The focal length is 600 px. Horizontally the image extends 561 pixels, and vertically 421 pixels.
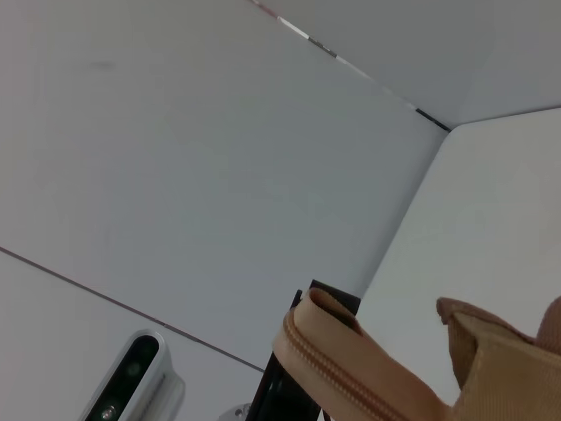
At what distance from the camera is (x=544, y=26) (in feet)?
1.697

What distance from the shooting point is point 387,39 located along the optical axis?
0.676 meters

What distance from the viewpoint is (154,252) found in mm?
727

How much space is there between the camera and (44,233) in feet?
2.272

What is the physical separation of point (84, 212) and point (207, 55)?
0.776ft

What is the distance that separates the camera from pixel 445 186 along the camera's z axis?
0.748 meters

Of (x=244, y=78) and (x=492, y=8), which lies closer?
(x=492, y=8)

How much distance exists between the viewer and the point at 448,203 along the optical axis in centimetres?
72.0

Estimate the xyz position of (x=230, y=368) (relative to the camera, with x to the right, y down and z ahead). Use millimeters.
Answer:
(-62, 197, 758)

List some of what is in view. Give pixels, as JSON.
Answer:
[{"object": "zipper", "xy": [363, 388]}]

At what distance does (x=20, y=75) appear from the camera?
26.78 inches

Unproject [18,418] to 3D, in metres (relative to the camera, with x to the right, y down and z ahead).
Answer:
(-0.295, 0.235, 0.694)

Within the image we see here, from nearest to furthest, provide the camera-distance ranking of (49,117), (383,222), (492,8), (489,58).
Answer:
(492,8) → (489,58) → (49,117) → (383,222)

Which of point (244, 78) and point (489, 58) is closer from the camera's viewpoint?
point (489, 58)

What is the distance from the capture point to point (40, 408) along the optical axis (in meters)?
0.700

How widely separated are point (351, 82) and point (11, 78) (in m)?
0.404

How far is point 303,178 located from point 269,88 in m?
0.121

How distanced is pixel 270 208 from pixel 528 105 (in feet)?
1.054
